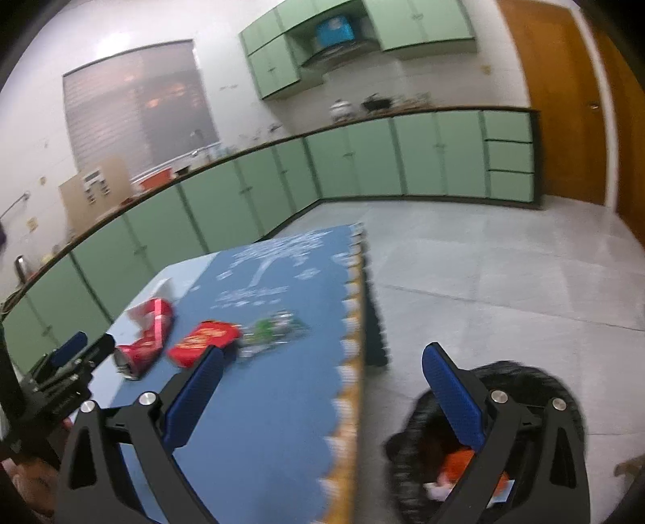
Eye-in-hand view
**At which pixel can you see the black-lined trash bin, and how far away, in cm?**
(419, 430), 30.8 cm

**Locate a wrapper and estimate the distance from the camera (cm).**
(274, 329), 27.7 cm

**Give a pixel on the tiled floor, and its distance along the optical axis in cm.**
(504, 262), 100.1 cm

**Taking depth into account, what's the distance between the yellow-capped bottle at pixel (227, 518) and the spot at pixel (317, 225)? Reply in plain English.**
I don't see a yellow-capped bottle.

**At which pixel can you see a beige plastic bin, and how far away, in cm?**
I can't spot any beige plastic bin.

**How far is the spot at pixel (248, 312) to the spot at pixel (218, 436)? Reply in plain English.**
Estimated: 18.2 cm.

